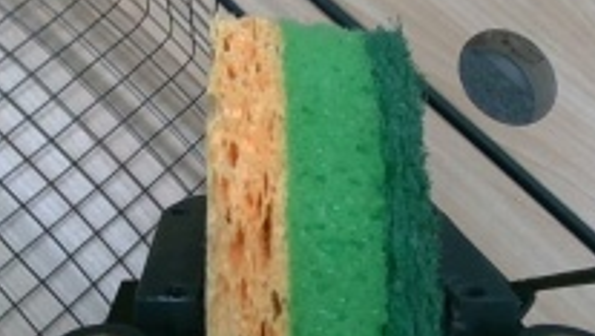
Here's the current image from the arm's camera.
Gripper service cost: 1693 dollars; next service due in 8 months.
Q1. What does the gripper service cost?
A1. The gripper service costs 1693 dollars.

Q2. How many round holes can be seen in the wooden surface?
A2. One

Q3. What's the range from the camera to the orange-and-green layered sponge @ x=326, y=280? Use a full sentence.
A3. The camera depth at the orange-and-green layered sponge @ x=326, y=280 is 2.6 inches.

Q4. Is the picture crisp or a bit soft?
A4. The picture is a bit soft and grainy.

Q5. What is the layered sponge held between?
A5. Two black gripper jaws

